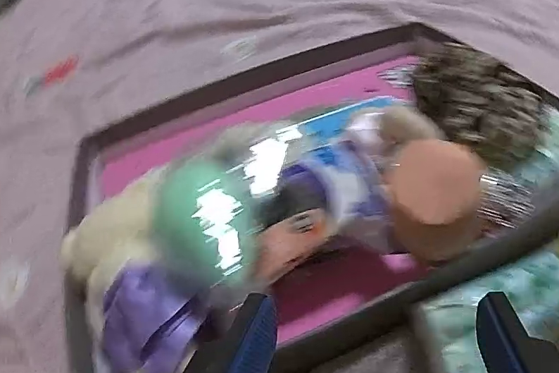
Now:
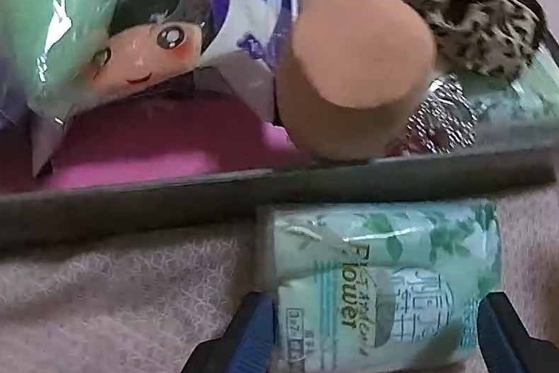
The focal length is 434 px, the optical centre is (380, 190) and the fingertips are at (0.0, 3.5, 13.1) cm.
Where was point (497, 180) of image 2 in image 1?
out of view
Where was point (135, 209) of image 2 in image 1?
[324, 345]
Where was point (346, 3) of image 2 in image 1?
[412, 156]
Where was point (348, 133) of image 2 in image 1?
[449, 239]
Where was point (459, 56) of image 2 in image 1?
[493, 152]
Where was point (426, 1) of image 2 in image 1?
[455, 126]
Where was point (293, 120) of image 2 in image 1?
[412, 246]
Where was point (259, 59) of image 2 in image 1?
[371, 216]
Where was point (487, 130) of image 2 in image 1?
[538, 194]
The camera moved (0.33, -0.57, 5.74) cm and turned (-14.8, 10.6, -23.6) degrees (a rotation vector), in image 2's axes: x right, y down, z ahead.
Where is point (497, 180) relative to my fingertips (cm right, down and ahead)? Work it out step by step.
Same point in image 1: out of view, so can't triangulate
Depth by eye: about 17.8 cm
Right of the camera = (x - centre x) * depth / focal length = (497 - 380) * 17.8 / 434 = 4.8 cm
Down from the camera = (y - centre y) * depth / focal length = (180 - 190) * 17.8 / 434 = -0.4 cm
Offset = (right, down, depth) - fingertips = (4.8, -0.4, 17.8) - (0.0, 3.5, 13.1) = (4.8, -3.9, 4.7) cm
Would the fingertips close on that exact spot? no
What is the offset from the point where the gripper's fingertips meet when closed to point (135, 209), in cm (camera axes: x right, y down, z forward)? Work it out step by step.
Same point in image 1: (324, 345)
Lens distortion: too large to triangulate
Depth by eye: about 11.4 cm
Right of the camera: about -7.3 cm
Down from the camera: about 0.6 cm
Offset = (right, down, depth) - fingertips = (-7.3, 0.6, 11.4) - (0.0, 3.5, 13.1) = (-7.3, -2.9, -1.7) cm
Would the fingertips close on that exact spot? no
